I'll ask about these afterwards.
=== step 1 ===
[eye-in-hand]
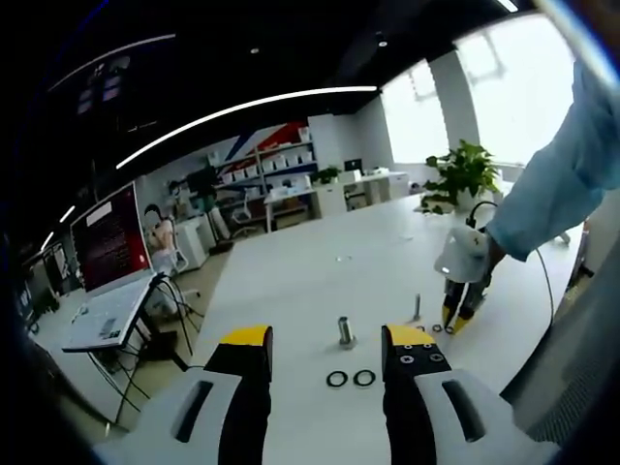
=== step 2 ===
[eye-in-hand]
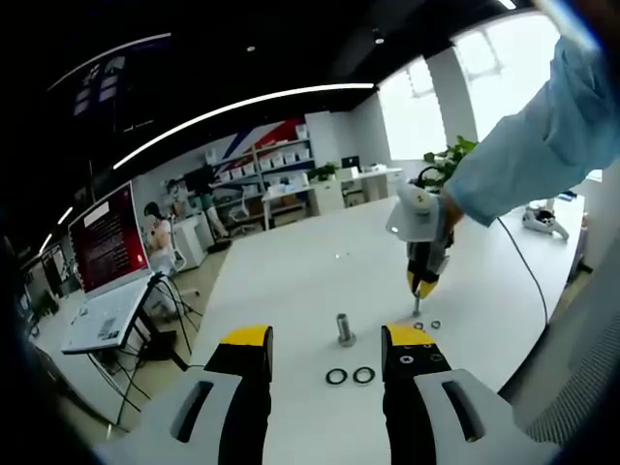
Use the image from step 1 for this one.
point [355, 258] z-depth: 0.68m.
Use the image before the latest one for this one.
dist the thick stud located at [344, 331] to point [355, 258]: 0.37m.
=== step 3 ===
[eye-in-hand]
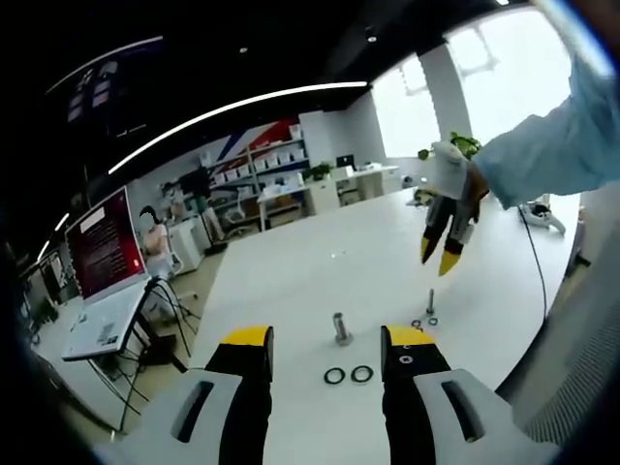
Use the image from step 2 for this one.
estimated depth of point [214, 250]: 3.66m.
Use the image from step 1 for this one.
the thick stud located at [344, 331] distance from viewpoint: 0.33m.
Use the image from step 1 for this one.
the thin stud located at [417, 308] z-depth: 0.35m.
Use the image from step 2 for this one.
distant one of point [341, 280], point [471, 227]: Point [471, 227].
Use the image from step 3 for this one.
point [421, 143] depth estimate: 2.88m.
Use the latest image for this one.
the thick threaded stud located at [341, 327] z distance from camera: 0.33m.
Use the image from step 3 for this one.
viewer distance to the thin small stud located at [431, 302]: 0.34m.
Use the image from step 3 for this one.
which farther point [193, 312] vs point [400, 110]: Point [400, 110].
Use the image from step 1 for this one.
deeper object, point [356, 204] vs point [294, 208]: Point [294, 208].
